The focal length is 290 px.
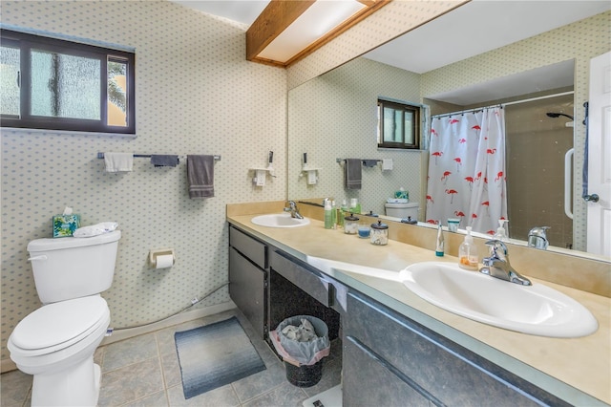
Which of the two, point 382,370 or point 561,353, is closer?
point 561,353

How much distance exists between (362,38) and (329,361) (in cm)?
205

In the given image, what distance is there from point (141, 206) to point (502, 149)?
2253 mm

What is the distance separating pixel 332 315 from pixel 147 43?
2376 millimetres

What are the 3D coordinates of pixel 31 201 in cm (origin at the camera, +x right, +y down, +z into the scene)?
(-171, -1, 182)

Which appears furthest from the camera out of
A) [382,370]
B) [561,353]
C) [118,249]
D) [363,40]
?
[118,249]

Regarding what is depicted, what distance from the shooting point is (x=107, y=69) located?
2.05 m

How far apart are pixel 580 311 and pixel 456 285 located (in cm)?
39

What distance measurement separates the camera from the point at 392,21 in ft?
5.16

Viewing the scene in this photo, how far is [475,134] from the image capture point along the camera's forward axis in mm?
1327

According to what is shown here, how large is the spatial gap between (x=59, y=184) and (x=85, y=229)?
0.36 meters

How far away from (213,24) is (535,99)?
2.28 meters

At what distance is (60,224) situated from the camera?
1842mm

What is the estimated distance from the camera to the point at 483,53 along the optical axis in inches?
49.4

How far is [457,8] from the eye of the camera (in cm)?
130

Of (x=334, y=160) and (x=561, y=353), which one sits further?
(x=334, y=160)

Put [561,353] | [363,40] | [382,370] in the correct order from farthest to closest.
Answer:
[363,40]
[382,370]
[561,353]

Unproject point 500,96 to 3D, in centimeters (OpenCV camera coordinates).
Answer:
(81, -45, 122)

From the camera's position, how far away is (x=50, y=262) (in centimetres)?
170

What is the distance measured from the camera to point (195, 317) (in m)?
2.43

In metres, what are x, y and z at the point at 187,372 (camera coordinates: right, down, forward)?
(-0.72, 1.03, 1.79)

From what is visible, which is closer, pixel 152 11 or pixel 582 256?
pixel 582 256

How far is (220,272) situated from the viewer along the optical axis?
2533mm
